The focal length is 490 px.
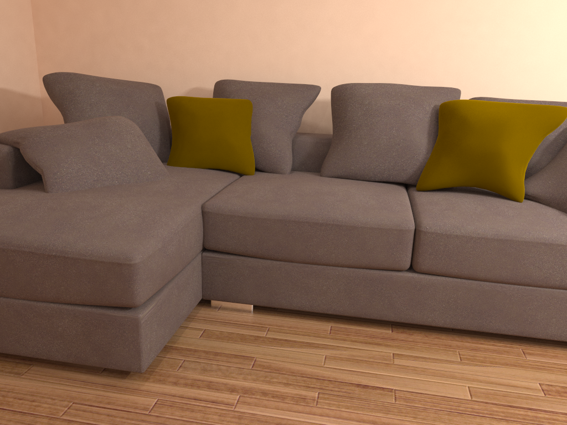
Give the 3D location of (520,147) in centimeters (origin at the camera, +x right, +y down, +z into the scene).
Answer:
(118, -32, 245)

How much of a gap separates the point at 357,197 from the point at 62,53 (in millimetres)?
2713

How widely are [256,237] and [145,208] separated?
52cm

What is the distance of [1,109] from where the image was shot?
351cm

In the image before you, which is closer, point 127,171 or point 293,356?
point 293,356

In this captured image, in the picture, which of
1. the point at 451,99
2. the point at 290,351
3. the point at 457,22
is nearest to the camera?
the point at 290,351

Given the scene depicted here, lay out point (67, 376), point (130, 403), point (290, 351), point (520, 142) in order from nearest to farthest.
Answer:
point (130, 403) → point (67, 376) → point (290, 351) → point (520, 142)

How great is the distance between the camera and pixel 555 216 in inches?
88.3

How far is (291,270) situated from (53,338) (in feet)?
3.43

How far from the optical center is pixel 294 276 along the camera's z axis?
7.66 feet

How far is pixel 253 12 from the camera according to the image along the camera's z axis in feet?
11.3

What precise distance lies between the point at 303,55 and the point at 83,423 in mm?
2674

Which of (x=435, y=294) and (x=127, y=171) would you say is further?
(x=127, y=171)

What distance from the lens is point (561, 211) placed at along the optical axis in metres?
2.30

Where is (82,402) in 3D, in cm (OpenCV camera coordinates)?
(-73, 69, 178)

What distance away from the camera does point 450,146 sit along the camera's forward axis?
2.62 metres

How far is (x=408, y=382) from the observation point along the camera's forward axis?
1.95 meters

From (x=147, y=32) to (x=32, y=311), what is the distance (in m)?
2.43

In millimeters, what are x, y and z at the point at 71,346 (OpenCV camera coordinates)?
(-812, 513, 1882)

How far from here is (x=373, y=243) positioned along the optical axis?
2.21 m

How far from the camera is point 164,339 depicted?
2024mm

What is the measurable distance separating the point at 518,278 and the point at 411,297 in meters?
0.46
